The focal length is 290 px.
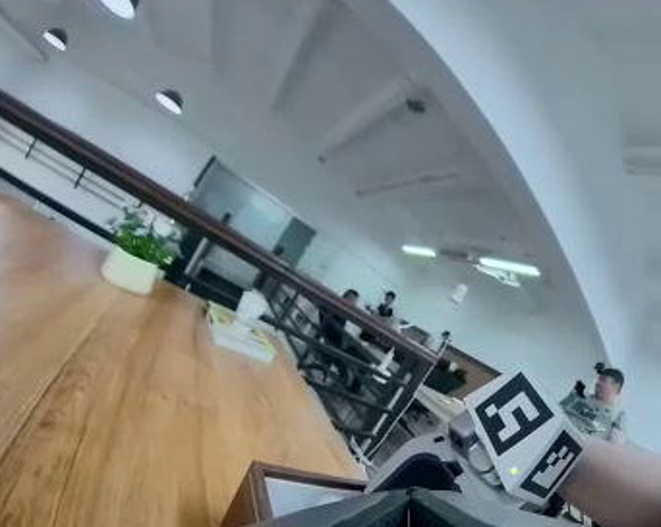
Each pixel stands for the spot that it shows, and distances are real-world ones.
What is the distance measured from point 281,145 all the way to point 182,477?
289.90 inches

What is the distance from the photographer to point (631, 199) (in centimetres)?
217.0

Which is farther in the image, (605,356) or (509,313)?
(509,313)

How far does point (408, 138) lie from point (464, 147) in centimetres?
96.8

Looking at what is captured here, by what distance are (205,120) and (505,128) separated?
6.639 metres

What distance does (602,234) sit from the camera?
2.110 m

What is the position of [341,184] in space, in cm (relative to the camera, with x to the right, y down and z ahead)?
(22.7, -195.5, 745.4)

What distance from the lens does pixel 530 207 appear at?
5.890 ft

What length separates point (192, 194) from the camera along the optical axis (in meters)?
7.311

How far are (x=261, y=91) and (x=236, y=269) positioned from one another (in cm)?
408.3

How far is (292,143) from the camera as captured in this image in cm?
694.6

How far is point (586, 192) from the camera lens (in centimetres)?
195.6

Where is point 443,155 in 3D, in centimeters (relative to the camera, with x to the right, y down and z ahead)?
(161.1, -169.9, 425.9)

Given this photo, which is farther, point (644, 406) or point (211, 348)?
point (644, 406)

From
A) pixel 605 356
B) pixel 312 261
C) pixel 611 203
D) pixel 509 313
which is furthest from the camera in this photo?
pixel 312 261

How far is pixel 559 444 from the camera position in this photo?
0.129 metres

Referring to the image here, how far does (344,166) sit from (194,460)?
22.388 feet

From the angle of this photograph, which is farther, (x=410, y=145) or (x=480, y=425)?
(x=410, y=145)

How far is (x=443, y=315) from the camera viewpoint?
5.898 m

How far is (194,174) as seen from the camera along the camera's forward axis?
7006 millimetres

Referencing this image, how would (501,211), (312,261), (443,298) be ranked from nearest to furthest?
(501,211) < (443,298) < (312,261)

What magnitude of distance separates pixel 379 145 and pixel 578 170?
3.713m

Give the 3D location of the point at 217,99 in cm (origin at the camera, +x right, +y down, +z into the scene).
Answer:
(-249.5, -359.0, 636.1)
